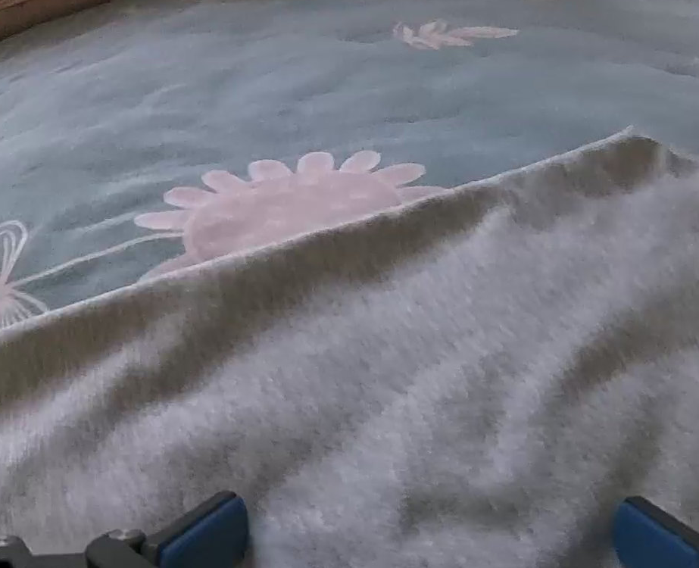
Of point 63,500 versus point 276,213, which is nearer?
point 63,500

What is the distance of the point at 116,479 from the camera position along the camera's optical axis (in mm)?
150

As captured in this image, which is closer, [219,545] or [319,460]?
[219,545]

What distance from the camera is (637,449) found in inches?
5.72

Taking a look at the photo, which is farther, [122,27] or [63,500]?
[122,27]

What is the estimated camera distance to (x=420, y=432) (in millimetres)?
158

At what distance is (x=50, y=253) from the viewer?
246 millimetres

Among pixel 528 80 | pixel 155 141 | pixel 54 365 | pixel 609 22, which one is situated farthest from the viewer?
pixel 609 22

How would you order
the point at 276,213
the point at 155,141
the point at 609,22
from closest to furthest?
the point at 276,213, the point at 155,141, the point at 609,22

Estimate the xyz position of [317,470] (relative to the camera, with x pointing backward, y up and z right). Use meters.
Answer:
(-0.151, -0.051, -0.010)

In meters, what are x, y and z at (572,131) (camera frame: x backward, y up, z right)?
(-0.308, 0.094, 0.128)

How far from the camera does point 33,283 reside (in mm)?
229

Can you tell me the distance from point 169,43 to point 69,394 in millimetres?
428

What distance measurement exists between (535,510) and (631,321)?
82 millimetres

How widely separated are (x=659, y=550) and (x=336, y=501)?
83 millimetres

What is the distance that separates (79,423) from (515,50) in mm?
415

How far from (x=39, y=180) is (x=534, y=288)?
0.937ft

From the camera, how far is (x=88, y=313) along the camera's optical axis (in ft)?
0.633

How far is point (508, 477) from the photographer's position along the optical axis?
0.470 feet

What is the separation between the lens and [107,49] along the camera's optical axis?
51.8 cm

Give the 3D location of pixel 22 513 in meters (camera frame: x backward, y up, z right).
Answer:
(-0.141, -0.064, -0.102)

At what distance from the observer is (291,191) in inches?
10.59

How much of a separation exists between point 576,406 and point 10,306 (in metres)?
0.229
